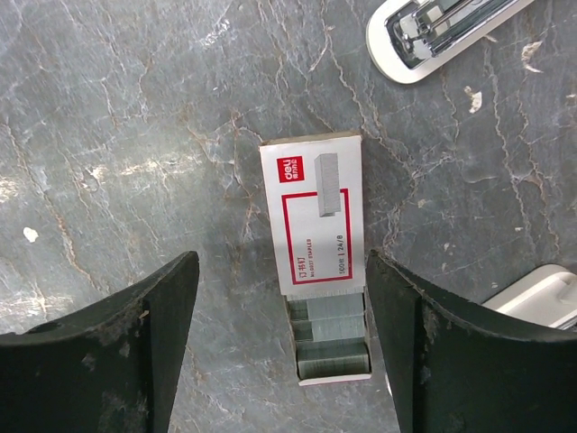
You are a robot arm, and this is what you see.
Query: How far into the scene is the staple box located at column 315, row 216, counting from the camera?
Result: About 14.5 centimetres
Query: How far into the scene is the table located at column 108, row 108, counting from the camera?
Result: About 14.2 centimetres
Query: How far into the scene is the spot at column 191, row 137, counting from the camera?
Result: About 14.6 centimetres
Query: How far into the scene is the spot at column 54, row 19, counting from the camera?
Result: About 13.0 centimetres
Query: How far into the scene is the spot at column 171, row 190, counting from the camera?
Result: About 15.4 centimetres
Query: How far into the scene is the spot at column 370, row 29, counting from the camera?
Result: About 12.4 centimetres
